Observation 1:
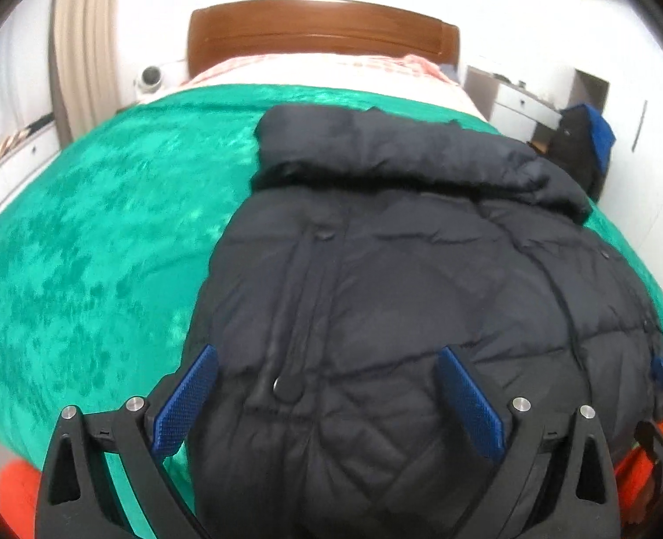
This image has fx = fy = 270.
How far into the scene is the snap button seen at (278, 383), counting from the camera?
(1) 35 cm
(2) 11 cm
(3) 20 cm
(2) 11 cm
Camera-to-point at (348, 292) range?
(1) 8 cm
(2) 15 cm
(2) 15 cm
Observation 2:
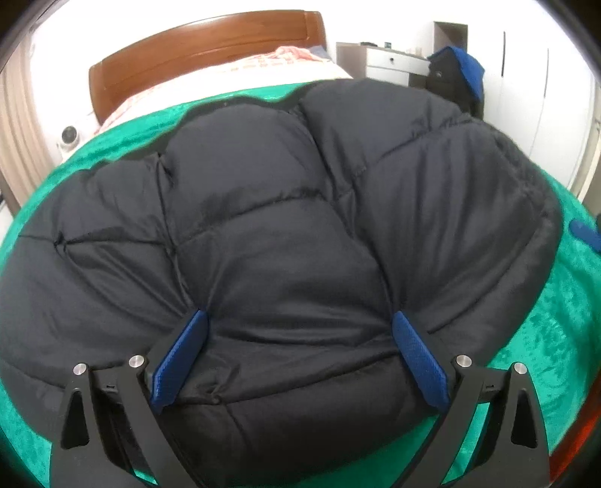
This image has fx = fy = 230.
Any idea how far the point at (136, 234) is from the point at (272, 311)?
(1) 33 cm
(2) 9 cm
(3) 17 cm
(2) 9 cm
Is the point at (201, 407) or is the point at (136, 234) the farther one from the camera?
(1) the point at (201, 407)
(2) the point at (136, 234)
(2) the point at (136, 234)
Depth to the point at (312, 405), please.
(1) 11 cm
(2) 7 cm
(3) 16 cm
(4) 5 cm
(2) 7 cm
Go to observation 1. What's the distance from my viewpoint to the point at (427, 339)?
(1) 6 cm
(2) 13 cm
(2) 13 cm
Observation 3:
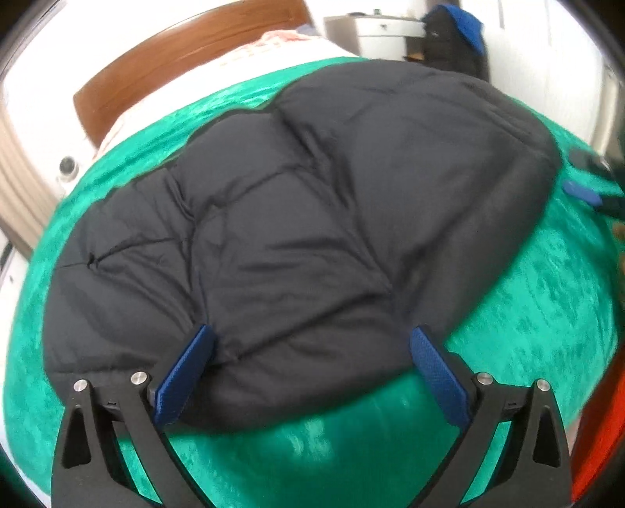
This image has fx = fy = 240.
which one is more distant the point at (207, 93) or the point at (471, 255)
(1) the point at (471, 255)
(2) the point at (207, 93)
(2) the point at (207, 93)
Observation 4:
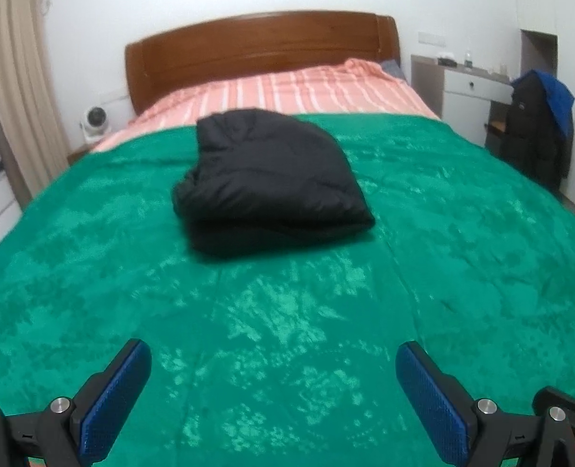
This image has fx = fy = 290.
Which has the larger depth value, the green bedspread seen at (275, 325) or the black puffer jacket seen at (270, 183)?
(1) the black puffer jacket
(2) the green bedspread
(1) the black puffer jacket
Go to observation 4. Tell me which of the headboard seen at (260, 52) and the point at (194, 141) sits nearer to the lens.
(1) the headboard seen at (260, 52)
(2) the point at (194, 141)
(2) the point at (194, 141)
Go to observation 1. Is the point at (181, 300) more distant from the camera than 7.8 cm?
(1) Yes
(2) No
(1) Yes
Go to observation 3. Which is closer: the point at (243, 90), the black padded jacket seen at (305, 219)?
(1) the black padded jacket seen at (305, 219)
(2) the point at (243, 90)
(1) the black padded jacket seen at (305, 219)
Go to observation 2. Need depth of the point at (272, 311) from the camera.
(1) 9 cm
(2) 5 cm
(1) 9 cm
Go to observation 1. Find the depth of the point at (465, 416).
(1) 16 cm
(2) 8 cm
(2) 8 cm
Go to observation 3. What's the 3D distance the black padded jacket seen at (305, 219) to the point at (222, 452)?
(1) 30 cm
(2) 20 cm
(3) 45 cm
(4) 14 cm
(4) 14 cm
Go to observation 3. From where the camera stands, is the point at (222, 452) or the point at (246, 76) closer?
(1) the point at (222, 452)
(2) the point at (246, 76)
(1) the point at (222, 452)
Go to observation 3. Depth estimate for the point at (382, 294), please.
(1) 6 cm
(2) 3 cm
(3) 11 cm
(3) 11 cm
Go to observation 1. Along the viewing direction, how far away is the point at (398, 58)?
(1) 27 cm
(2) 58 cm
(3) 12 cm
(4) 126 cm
(4) 126 cm
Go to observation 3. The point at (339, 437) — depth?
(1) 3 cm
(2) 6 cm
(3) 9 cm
(3) 9 cm
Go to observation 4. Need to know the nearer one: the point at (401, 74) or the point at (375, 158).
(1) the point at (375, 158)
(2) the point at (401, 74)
(1) the point at (375, 158)
